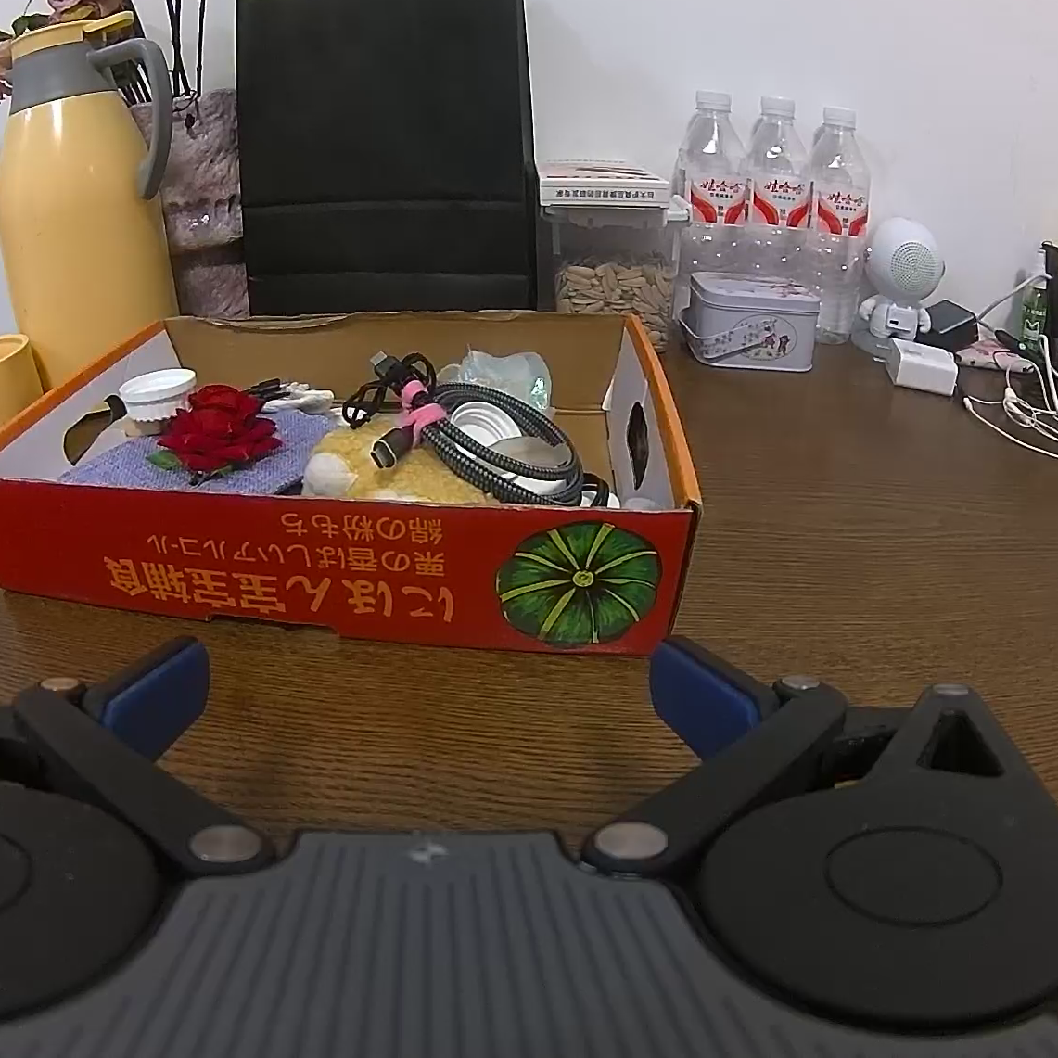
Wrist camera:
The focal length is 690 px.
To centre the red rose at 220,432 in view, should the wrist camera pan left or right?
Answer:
left
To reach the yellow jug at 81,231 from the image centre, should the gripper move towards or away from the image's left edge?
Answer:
towards
